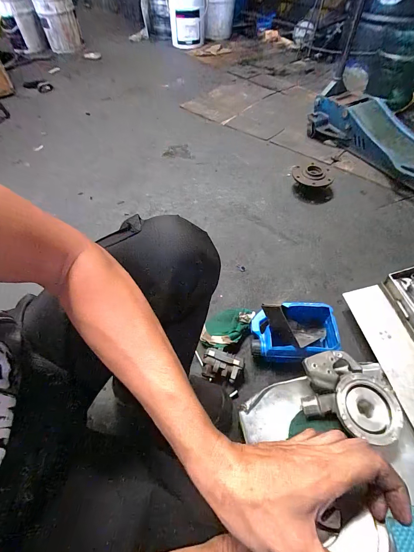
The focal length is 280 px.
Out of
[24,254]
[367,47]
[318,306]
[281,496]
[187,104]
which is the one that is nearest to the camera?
[281,496]

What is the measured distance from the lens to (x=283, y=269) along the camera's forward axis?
0.925 metres

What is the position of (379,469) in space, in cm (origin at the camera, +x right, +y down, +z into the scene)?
(13.1, 14.8, 21.3)

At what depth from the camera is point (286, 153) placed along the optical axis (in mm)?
1371

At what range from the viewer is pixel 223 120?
4.930 ft

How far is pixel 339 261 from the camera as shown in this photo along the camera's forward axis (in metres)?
0.948

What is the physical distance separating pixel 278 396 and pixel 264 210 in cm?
70.9

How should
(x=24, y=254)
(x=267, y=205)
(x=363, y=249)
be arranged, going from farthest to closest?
(x=267, y=205), (x=363, y=249), (x=24, y=254)

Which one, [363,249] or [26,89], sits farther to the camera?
[26,89]

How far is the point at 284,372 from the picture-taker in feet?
2.378

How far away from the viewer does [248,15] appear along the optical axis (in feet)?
7.086

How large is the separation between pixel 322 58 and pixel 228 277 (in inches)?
80.99

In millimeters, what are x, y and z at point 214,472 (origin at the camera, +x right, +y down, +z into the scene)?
(6, 154, 219)

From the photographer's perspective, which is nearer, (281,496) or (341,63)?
(281,496)

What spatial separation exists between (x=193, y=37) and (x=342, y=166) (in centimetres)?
157.6

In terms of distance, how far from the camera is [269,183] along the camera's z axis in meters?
1.195

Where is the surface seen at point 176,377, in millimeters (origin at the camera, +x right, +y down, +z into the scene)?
(-28, 94, 258)

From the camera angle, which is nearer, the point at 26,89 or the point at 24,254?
the point at 24,254

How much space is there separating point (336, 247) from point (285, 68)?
1663 millimetres

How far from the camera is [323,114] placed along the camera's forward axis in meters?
1.361

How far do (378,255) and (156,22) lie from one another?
225.1 cm

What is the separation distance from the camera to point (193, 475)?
0.221 metres

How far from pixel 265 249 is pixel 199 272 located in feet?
2.003
